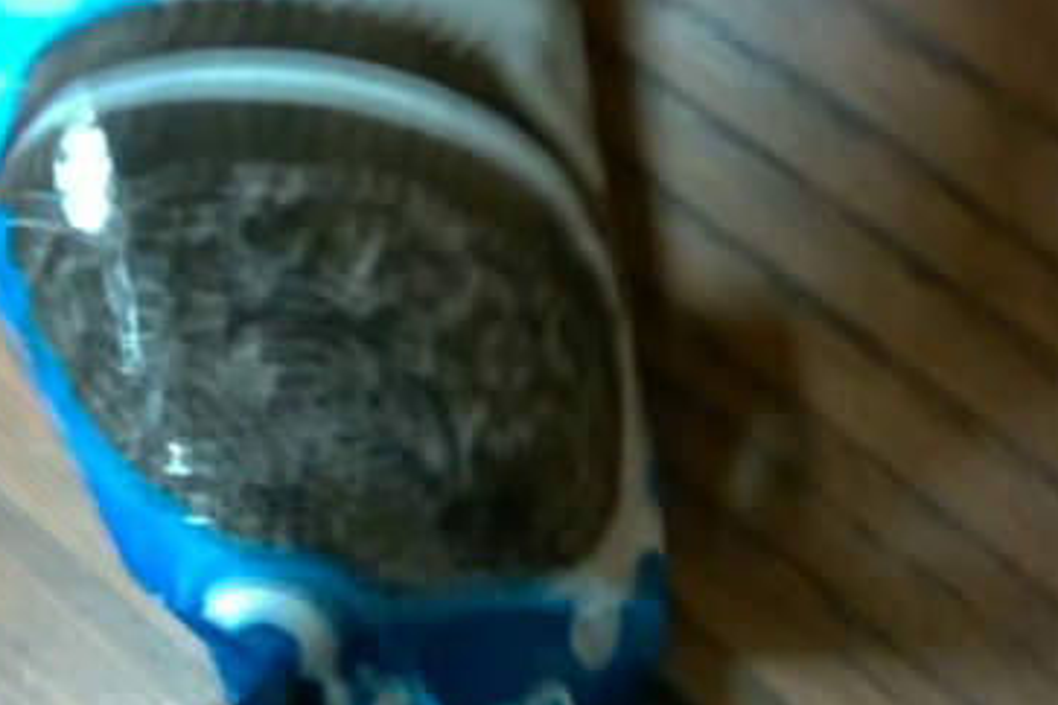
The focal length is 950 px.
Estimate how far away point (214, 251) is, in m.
0.069
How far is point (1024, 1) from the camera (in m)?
0.068
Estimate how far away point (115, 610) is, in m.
0.142
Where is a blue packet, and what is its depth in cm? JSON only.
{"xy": [228, 53], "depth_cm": 6.7}
